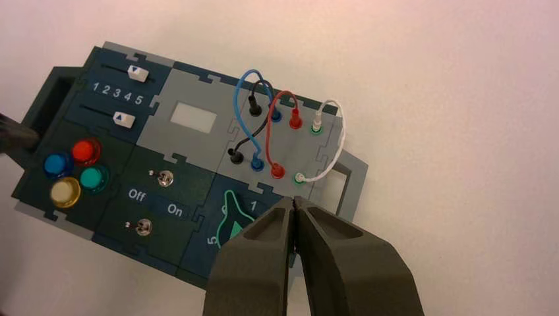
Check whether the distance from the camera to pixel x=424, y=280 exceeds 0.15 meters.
yep
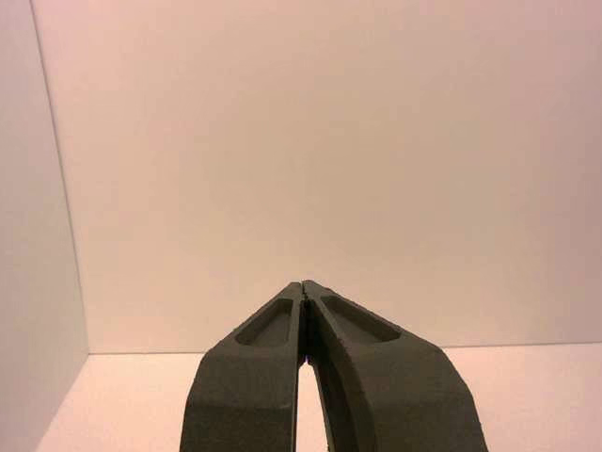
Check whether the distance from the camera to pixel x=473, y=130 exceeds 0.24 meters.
yep
